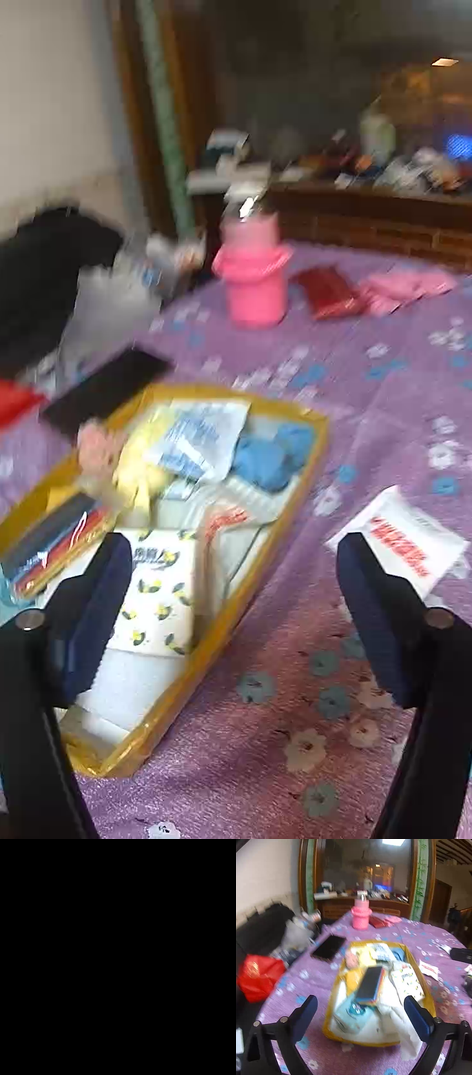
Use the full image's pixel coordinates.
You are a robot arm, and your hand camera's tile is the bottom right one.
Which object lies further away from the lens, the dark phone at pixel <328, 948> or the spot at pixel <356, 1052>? The dark phone at pixel <328, 948> is farther.
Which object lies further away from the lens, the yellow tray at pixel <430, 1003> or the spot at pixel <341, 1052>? The yellow tray at pixel <430, 1003> is farther.
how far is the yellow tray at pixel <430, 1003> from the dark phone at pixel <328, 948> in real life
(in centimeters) Best guess: 32.8 cm.
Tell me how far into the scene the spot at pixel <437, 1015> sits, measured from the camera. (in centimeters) Estimated at 17.2 cm.
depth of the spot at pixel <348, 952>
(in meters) Estimated at 0.280 m.
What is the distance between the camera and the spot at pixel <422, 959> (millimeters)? Roughly 348 mm.
